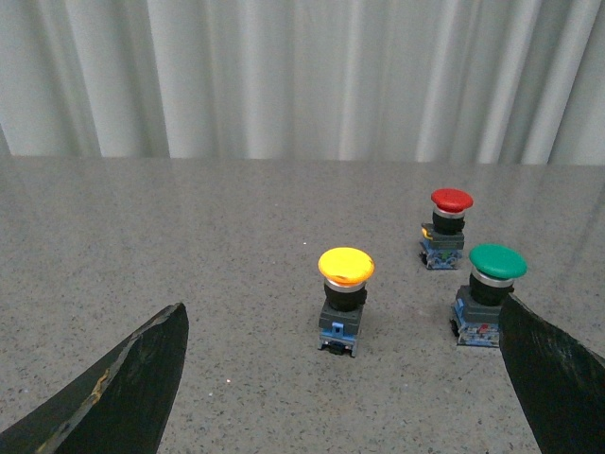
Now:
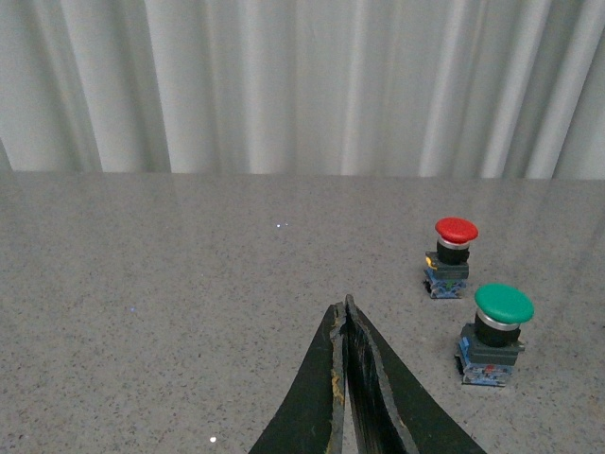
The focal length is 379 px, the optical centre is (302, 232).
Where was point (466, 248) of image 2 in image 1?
[461, 217]
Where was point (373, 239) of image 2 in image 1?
[370, 217]
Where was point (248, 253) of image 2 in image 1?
[246, 229]
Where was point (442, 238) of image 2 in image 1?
[438, 208]
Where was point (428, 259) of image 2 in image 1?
[424, 230]
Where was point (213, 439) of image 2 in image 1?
[210, 393]
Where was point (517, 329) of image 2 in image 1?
[511, 287]
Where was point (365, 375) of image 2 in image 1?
on the gripper
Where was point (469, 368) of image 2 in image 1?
[464, 328]
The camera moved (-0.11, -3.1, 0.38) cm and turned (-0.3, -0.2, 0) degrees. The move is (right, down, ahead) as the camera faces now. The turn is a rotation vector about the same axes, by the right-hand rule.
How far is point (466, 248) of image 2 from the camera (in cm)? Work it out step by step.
In image 1: (461, 217)
Lens distortion: small
Corrected for the turn = (461, 217) rotated by (0.3, 0.2, 0) degrees = (463, 215)
Shift in y = 215 - 248 = -33 px
Pixels from centre = 215 - 232 = -17 px
Depth = (focal length · move down - pixels from centre · move ahead) / shift = (379 · (-3.1) - (-17) · 0.38) / (-33) = (-1174.9 - (-6.46)) / (-33) = -1168.44 / (-33) = 35.4 cm
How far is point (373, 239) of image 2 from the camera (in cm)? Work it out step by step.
In image 1: (370, 217)
Lens distortion: small
Corrected for the turn = (370, 217) rotated by (0.3, 0.2, 0) degrees = (371, 215)
Shift in y = 215 - 239 = -24 px
Pixels from centre = 215 - 232 = -17 px
Depth = (focal length · move down - pixels from centre · move ahead) / shift = (379 · (-3.1) - (-17) · 0.38) / (-24) = (-1174.9 - (-6.46)) / (-24) = -1168.44 / (-24) = 48.7 cm
